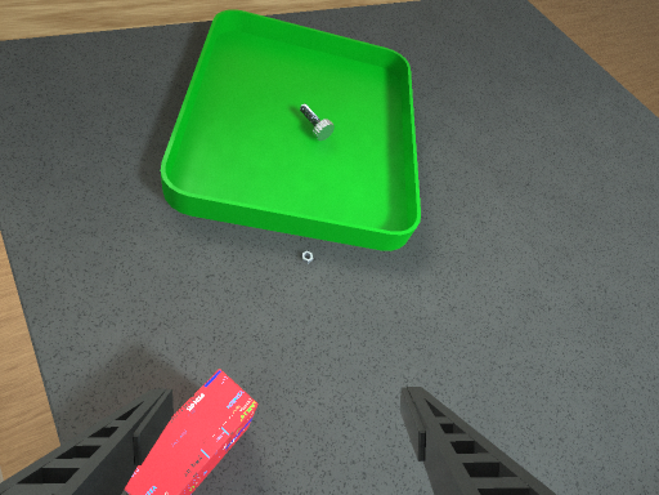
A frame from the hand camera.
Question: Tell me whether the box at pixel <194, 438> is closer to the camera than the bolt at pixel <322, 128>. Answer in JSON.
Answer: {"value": true}

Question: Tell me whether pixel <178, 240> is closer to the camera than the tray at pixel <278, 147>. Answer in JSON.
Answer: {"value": true}

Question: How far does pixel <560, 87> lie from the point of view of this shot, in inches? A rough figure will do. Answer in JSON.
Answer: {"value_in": 28}

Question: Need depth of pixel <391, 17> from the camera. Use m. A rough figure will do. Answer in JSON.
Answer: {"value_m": 0.69}

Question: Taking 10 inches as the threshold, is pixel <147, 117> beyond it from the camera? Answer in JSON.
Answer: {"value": true}

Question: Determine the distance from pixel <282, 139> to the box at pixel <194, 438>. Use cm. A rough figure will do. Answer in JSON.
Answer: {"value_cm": 33}

